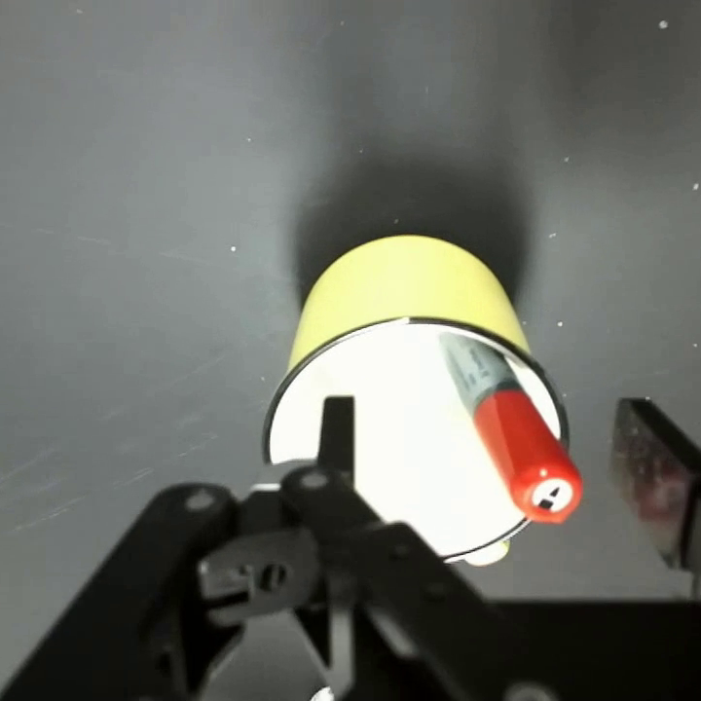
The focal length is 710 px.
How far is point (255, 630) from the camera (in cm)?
40.4
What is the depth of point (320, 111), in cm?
25.6
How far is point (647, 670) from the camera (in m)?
0.084
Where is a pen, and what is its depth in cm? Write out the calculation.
Position in the image: (522, 443)
Endpoints: (480, 439), (537, 410)
Size in the image = sqrt((537 - 480)^2 + (439 - 410)^2) = 64 px
Real size ≈ 1.7 cm
Distance = focal length * real size / size in the image = 710 * 1.7 / 64 = 18.9 cm
